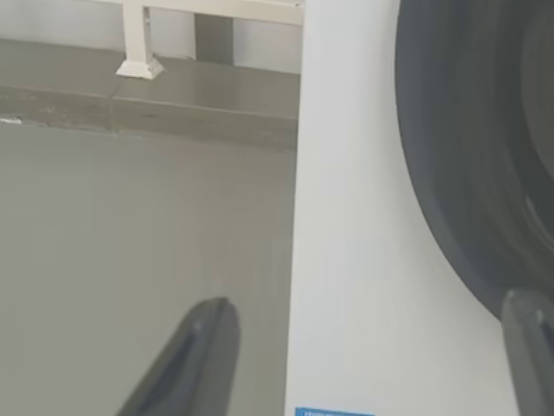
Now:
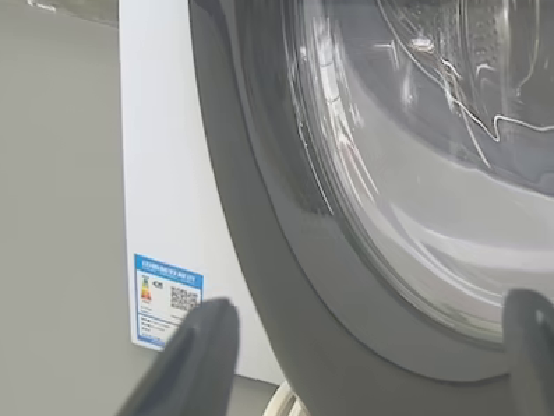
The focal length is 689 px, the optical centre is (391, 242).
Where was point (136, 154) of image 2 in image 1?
[308, 304]
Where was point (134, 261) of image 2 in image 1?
[295, 414]
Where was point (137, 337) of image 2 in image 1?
out of view
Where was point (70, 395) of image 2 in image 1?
out of view
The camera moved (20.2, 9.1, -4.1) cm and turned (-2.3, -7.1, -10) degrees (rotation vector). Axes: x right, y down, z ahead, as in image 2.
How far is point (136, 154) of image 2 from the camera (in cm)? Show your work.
Match in image 1: (308, 304)
Lens distortion: small
Corrected for the turn = (308, 304) rotated by (2.3, 7.1, 10) degrees = (386, 268)
Disparity in x = 386 - 136 = 250 px
Pixels from centre = 386 - 391 = -5 px
Depth = (focal length * move right - pixels from centre * move ahead) / disparity = (689 * 20.2 - (-5) * (-4.1)) / 250 = (13917.8 - 20.5) / 250 = 13897.3 / 250 = 55.6 cm
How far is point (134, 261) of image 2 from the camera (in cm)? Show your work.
Match in image 1: (295, 414)
Lens distortion: small
Corrected for the turn = (295, 414) rotated by (2.3, 7.1, 10) degrees = (356, 372)
Disparity in x = 356 - 134 = 222 px
Pixels from centre = 356 - 391 = -35 px
Depth = (focal length * move right - pixels from centre * move ahead) / disparity = (689 * 20.2 - (-35) * (-4.1)) / 222 = (13917.8 - 143.5) / 222 = 13774.3 / 222 = 62.0 cm
